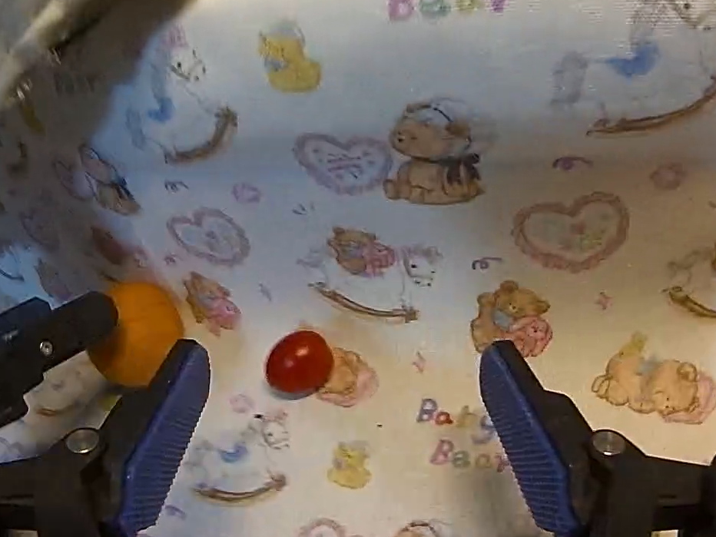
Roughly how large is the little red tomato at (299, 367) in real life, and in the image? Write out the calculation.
Actual span ≈ 2.7 cm
Edges: (280, 338), (317, 393)
Apparent span = √((317 - 280)² + (393 - 338)²) = 66 px
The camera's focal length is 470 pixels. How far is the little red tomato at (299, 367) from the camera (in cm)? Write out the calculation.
Distance from the camera = focal length × actual span / apparent span = 470 × 2.7 / 66 = 19.2 cm
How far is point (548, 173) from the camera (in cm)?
11.8
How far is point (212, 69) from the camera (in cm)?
12.5
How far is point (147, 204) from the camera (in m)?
0.180
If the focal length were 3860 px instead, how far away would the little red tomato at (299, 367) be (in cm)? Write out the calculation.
Distance from the camera = focal length × actual span / apparent span = 3860 × 2.7 / 66 = 157.9 cm
